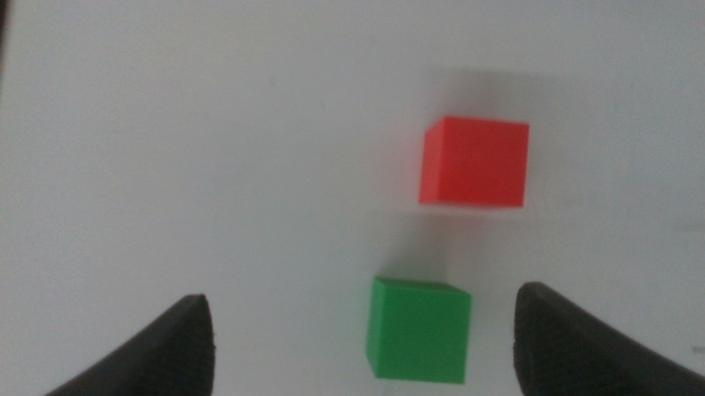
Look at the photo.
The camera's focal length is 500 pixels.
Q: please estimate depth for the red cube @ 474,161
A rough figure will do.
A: 28 centimeters from the camera.
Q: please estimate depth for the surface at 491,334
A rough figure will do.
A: 33 centimeters from the camera.
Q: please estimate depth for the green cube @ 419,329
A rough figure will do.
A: 27 centimeters from the camera.
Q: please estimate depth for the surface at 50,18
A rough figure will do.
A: 32 centimeters from the camera.
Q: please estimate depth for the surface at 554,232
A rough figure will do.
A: 33 centimeters from the camera.
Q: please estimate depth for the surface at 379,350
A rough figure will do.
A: 27 centimeters from the camera.
